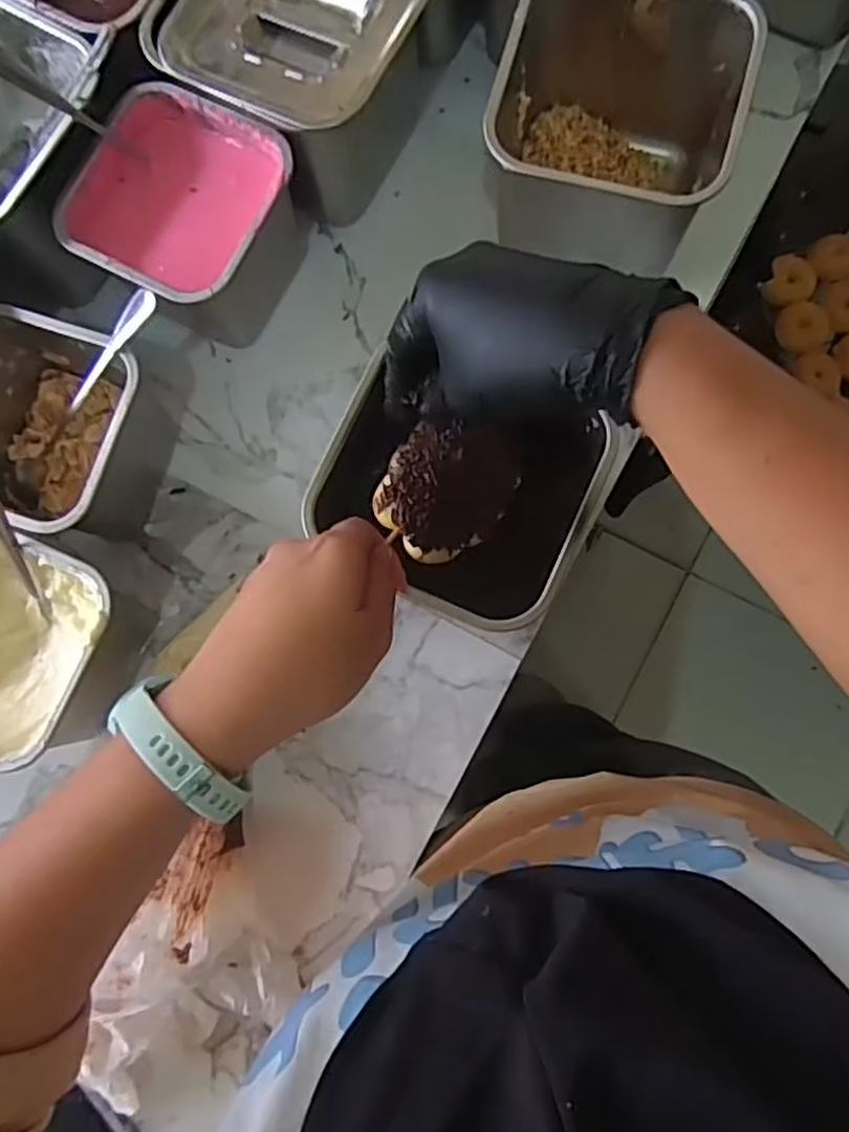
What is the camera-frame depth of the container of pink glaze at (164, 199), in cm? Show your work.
Edge pixels: (96, 144), (297, 270)
Real size parallel to the image plane ≈ 15.2 cm
Size in the image = sqrt((297 - 96)^2 + (270 - 144)^2) = 237 px
Focal length ≈ 730 px
Distance = focal length * real size / size in the image = 730 * 15.2 / 237 = 46.8 cm
